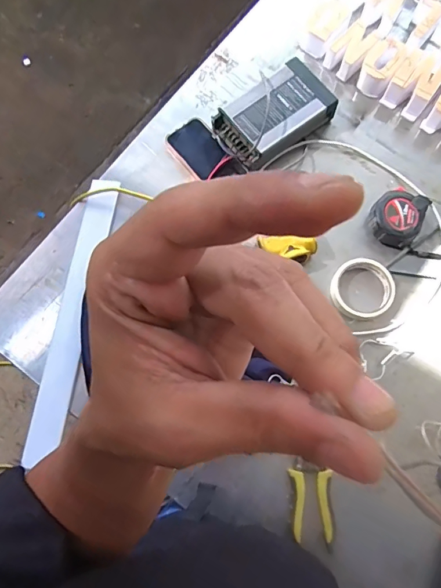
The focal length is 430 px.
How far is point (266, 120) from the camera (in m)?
0.692
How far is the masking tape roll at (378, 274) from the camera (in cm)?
65.4
